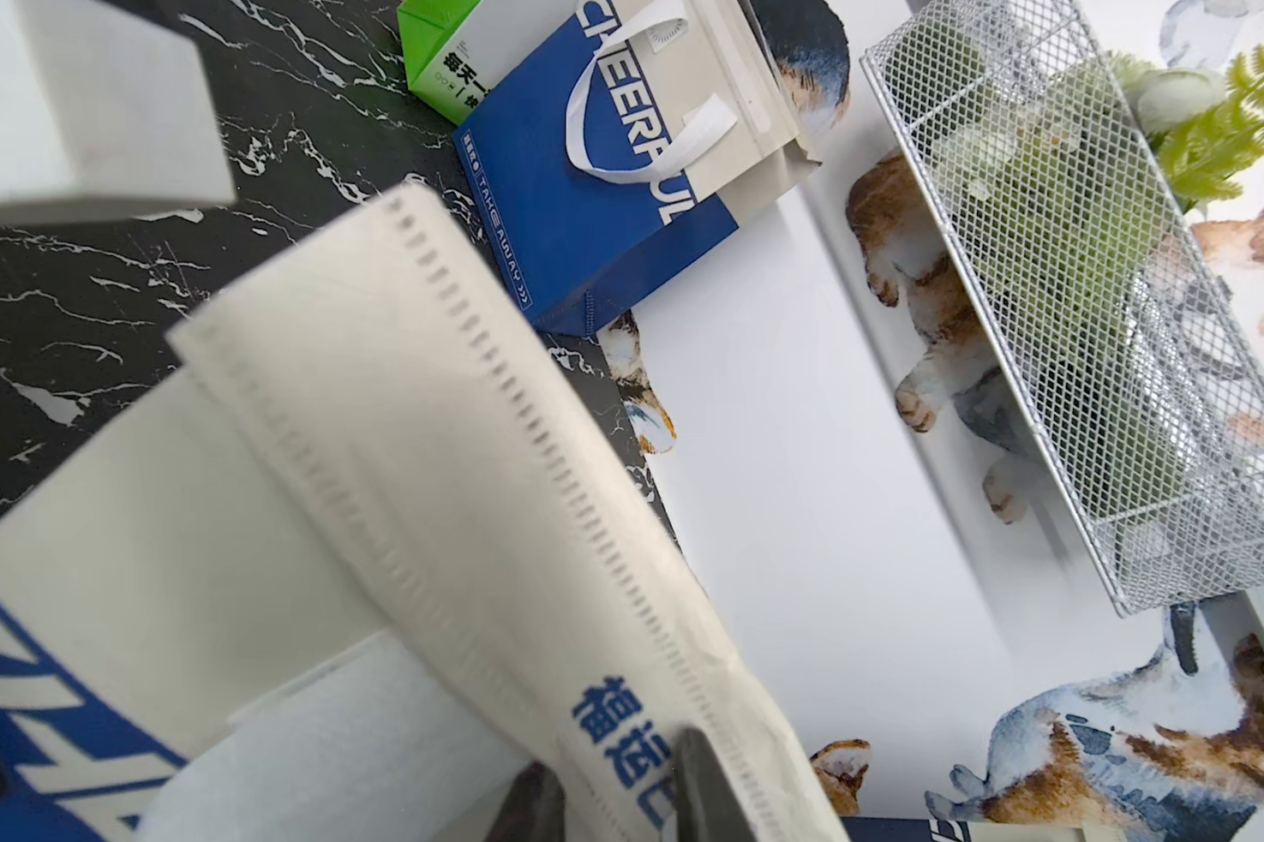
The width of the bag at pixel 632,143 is 0.26 m.
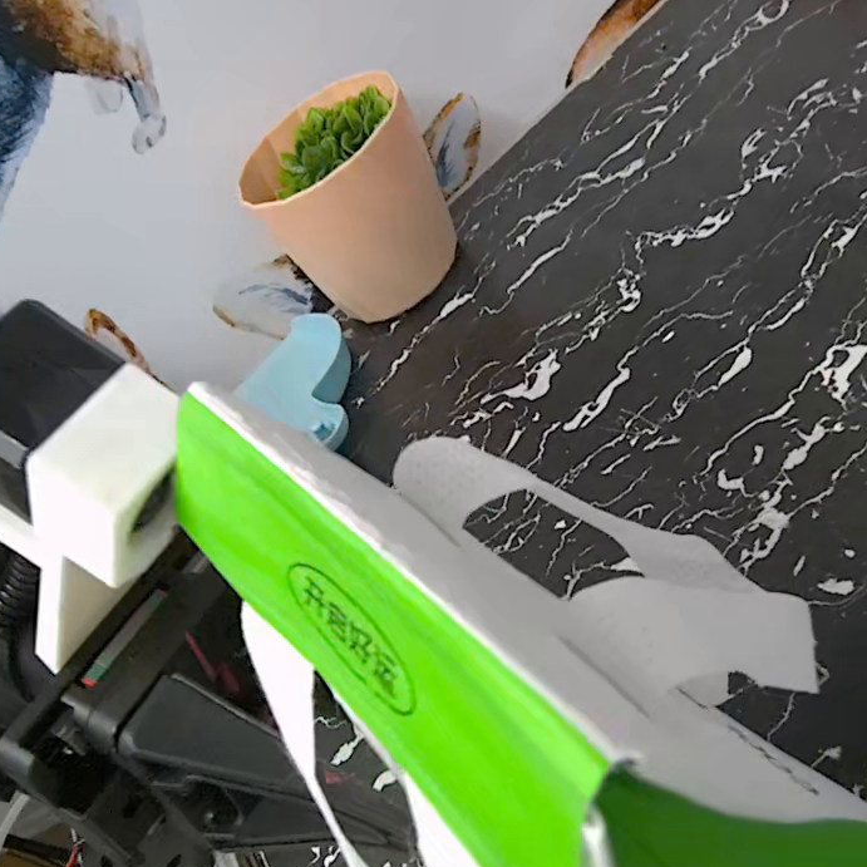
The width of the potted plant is 0.12 m.
